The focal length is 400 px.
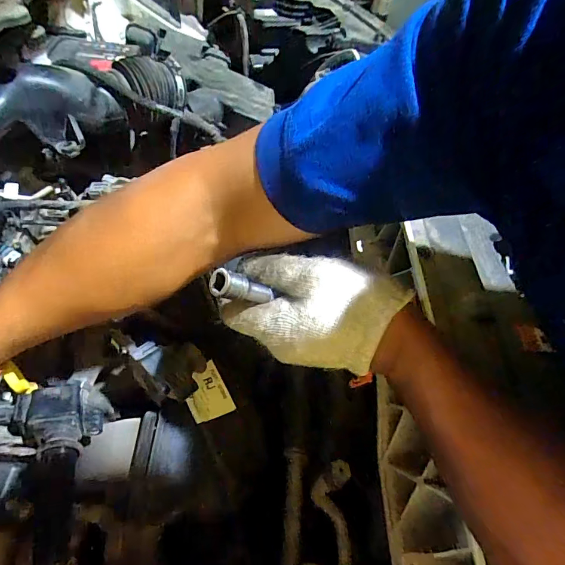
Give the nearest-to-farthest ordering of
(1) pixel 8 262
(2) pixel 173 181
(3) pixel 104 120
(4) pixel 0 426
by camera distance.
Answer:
(2) pixel 173 181 → (4) pixel 0 426 → (1) pixel 8 262 → (3) pixel 104 120

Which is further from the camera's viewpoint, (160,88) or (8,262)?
(160,88)

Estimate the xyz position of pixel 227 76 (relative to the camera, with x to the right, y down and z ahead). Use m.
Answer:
(-0.116, -0.403, 0.823)

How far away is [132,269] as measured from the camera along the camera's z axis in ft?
0.928

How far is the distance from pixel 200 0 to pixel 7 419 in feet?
3.654

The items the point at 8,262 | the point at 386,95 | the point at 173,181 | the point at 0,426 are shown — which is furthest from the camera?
the point at 8,262

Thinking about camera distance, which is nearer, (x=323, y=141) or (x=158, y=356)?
(x=323, y=141)

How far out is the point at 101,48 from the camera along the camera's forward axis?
2.470ft

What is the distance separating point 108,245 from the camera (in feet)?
0.890

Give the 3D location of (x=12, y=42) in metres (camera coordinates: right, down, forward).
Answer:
(-0.374, -0.327, 0.537)

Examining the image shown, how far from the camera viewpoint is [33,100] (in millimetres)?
497

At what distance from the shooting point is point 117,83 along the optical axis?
568 mm

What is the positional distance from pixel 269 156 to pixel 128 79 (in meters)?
0.442

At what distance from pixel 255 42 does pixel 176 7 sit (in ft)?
0.951

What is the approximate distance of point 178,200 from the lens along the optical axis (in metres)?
0.272

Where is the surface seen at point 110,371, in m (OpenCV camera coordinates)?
(-0.197, 0.101, 0.427)

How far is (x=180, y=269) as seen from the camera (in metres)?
0.294

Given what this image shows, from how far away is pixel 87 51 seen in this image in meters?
0.743

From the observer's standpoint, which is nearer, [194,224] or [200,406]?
[194,224]

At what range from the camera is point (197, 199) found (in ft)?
0.899

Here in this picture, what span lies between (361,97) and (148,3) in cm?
98.6

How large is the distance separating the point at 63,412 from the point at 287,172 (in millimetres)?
271

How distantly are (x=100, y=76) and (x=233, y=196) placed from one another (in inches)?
16.86
